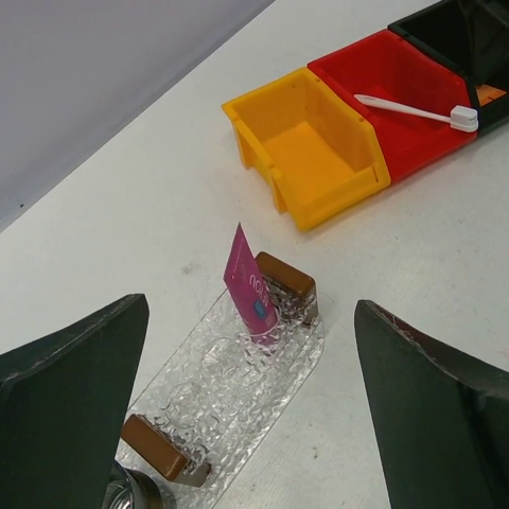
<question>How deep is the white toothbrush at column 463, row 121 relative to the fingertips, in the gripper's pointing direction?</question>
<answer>0.322 m</answer>
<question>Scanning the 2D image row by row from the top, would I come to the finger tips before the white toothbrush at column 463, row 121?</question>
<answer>no</answer>
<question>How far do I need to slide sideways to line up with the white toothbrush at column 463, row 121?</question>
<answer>right by 0.218 m</answer>
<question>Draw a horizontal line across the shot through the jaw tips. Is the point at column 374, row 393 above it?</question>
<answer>no</answer>
